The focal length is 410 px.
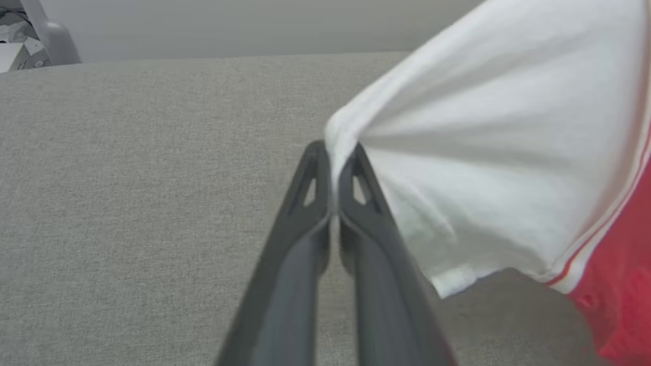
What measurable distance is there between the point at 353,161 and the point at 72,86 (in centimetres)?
40.5

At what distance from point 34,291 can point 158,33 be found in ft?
1.623

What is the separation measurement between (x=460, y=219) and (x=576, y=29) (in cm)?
7.0

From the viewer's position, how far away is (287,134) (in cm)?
36.7

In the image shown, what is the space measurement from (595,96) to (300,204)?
11.0 cm

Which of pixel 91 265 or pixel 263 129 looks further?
pixel 263 129

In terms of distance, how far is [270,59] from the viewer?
453mm

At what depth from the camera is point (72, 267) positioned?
0.286m

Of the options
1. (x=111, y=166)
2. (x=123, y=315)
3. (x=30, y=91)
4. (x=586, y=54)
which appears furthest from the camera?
(x=30, y=91)

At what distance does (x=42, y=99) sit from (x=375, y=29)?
0.492 meters

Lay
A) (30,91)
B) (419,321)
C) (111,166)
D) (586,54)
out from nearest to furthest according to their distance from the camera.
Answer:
(419,321) → (586,54) → (111,166) → (30,91)

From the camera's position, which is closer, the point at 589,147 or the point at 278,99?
the point at 589,147

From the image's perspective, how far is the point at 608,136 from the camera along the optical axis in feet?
0.454

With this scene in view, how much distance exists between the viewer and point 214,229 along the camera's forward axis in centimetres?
30.9

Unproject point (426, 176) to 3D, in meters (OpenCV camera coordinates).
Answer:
(0.031, -0.002, 0.127)

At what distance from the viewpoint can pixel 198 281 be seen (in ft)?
0.945

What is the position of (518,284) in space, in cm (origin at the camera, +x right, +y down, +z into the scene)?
(13.8, 7.2, 30.5)

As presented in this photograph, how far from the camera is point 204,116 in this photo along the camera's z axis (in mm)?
373

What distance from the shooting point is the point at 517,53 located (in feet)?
0.398

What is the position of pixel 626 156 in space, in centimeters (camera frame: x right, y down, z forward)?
(10.5, -0.9, 14.2)

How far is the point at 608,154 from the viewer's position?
0.141 meters

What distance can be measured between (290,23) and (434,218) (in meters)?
0.585

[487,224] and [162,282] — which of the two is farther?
[162,282]
